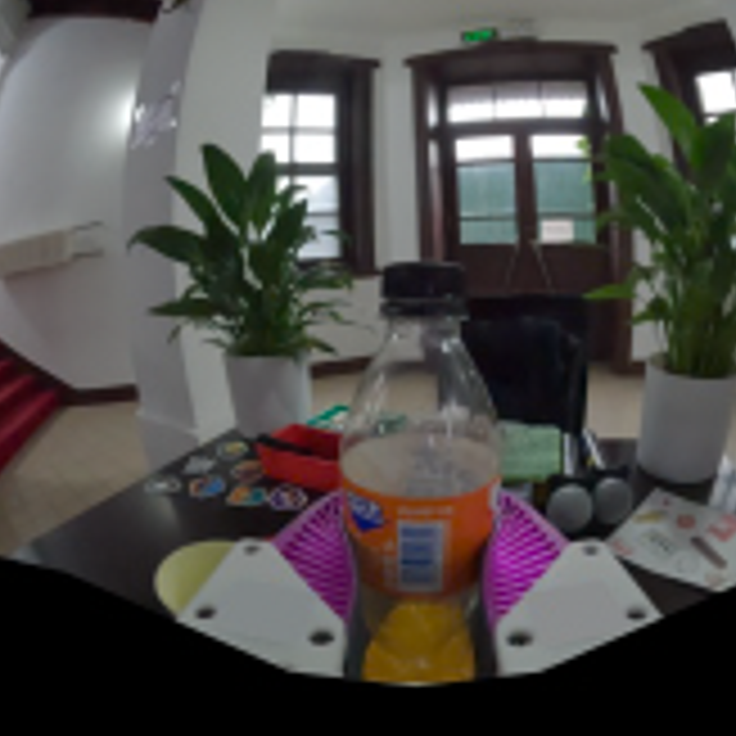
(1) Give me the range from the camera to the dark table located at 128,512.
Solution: About 43cm
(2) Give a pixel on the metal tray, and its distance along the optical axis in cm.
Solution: The camera can't see the metal tray from here.
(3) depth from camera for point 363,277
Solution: About 411cm
